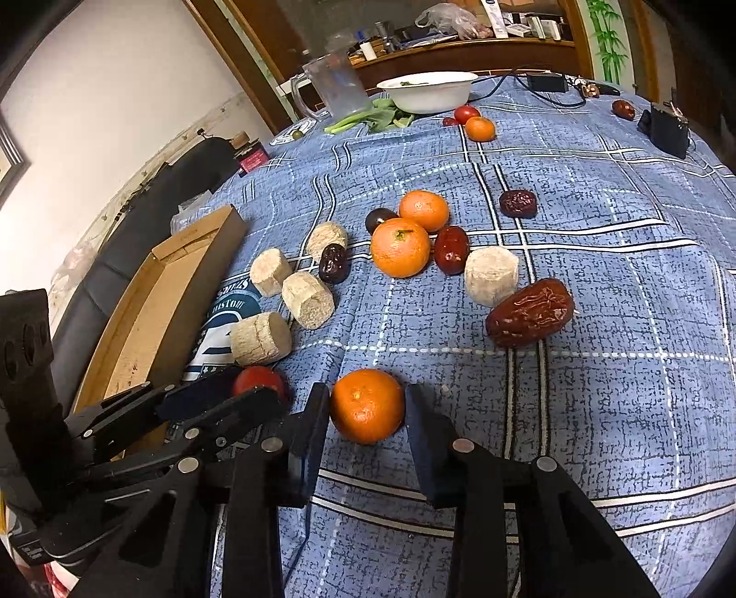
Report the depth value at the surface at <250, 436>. 146 mm
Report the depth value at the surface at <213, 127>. 1149 mm
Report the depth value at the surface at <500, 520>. 46 mm
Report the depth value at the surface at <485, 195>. 183 mm
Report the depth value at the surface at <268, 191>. 355 mm
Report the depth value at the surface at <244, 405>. 120 mm
